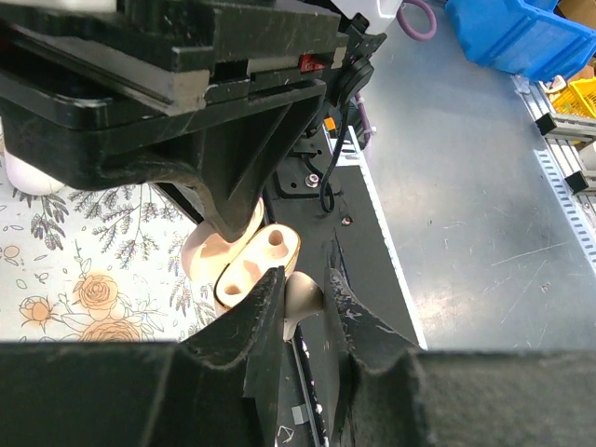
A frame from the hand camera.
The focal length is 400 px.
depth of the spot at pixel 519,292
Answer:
Around 47.3 cm.
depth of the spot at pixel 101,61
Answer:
Around 6.5 cm.
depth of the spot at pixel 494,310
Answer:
Around 44.5 cm.
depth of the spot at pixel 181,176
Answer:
Around 10.0 cm.
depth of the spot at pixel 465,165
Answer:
Around 53.4 cm.
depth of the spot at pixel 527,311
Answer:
Around 46.5 cm.
